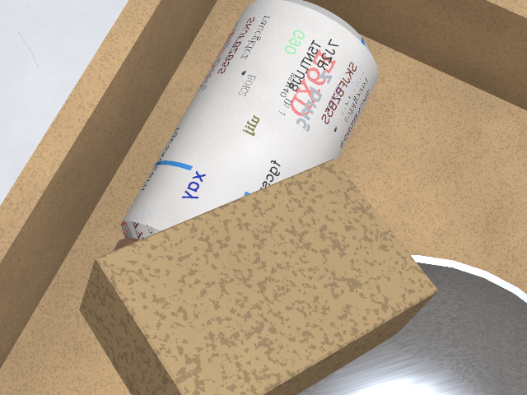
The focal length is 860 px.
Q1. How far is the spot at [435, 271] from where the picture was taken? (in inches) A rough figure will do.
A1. 14

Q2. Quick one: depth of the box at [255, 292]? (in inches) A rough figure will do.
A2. 11

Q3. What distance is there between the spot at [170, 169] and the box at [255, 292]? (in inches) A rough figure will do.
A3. 3

